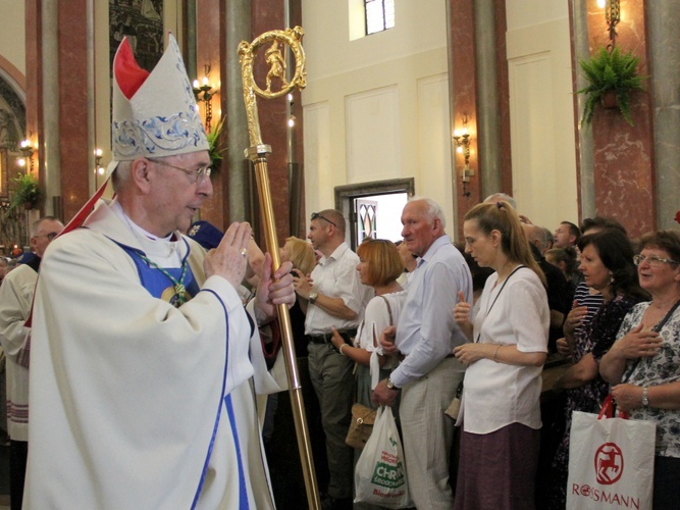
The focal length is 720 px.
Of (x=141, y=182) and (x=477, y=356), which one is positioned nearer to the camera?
(x=141, y=182)

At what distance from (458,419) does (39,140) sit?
38.1 ft

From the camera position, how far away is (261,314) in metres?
2.65

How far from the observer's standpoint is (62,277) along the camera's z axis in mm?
2008

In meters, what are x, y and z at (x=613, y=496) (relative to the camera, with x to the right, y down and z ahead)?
(1.15, 1.02, 3.05)

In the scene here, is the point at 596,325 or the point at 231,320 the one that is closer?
the point at 231,320

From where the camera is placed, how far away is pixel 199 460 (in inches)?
78.6

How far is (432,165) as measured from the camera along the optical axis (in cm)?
1402

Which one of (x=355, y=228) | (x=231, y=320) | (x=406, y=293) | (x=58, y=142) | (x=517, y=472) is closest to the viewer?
(x=231, y=320)

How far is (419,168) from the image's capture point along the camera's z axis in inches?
559

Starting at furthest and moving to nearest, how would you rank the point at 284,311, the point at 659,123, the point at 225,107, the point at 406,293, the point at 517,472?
1. the point at 225,107
2. the point at 659,123
3. the point at 406,293
4. the point at 517,472
5. the point at 284,311

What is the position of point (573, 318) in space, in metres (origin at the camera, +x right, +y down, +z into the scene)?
(1.24, 0.34, 3.82)

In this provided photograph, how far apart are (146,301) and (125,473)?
0.46 metres

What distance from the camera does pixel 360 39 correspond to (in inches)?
600

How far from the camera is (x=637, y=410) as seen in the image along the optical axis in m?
3.13

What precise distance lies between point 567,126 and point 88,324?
37.5 feet

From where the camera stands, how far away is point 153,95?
2.30m

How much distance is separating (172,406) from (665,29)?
5.92 m

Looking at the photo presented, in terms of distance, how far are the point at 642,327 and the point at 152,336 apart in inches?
86.9

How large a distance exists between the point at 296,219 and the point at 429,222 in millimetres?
4889

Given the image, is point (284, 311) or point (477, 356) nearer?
point (284, 311)

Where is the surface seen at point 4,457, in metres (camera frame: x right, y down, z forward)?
(-3.32, 2.00, 7.19)

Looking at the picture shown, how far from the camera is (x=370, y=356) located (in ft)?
14.7
